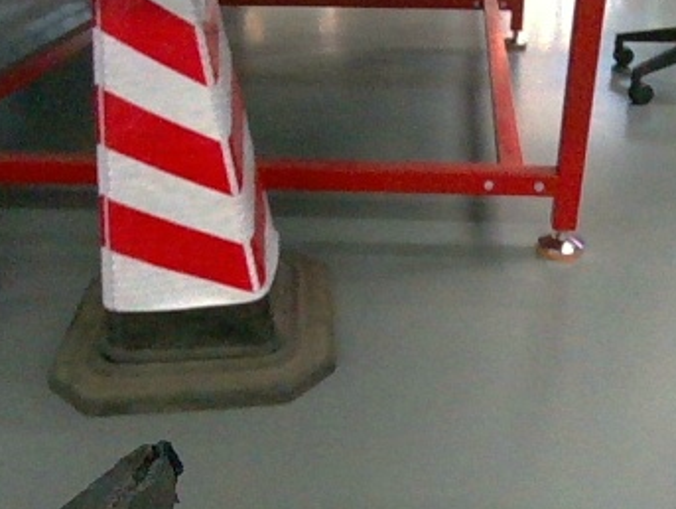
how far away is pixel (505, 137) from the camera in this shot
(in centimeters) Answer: 141.9 cm.
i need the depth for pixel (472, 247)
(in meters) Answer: 1.342 m.
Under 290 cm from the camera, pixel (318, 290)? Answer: Yes.
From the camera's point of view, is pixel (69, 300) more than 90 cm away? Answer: Yes.
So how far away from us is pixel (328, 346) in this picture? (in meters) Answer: 1.070 m.
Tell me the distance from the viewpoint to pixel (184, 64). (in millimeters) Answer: 924 mm.
